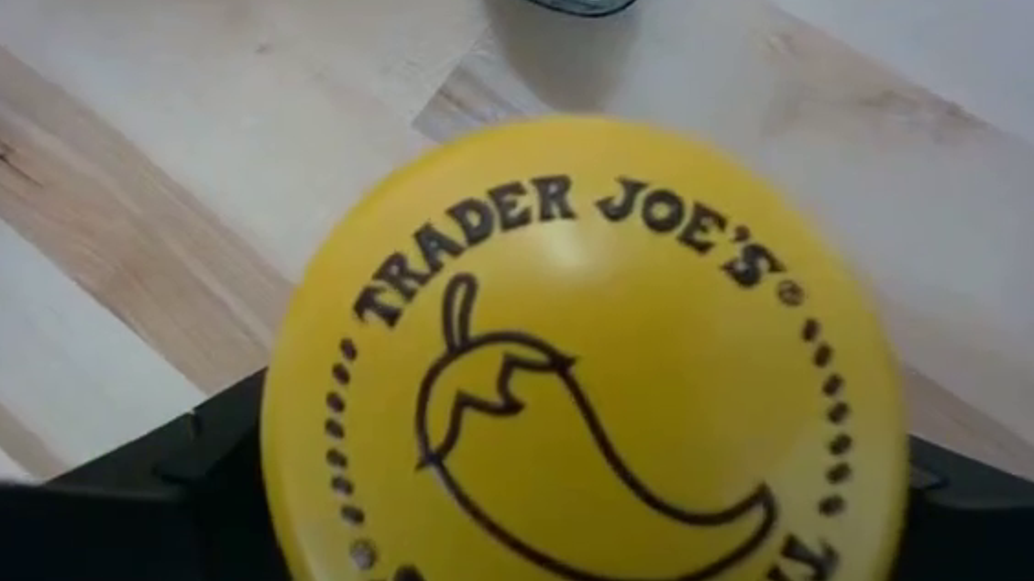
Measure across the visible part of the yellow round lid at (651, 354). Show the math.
Real size ≈ 5.6 cm
Endpoints: (275, 354), (888, 354)
Size in pixels = 888 - 275 = 613 px
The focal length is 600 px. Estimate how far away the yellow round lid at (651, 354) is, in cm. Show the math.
Depth = focal length × real size / size in pixels = 600 × 5.6 / 613 = 5.5 cm
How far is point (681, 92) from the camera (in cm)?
16.2
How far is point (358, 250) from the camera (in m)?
0.058
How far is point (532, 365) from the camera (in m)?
0.052
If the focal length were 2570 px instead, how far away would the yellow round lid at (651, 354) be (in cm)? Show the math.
Depth = focal length × real size / size in pixels = 2570 × 5.6 / 613 = 23.5 cm
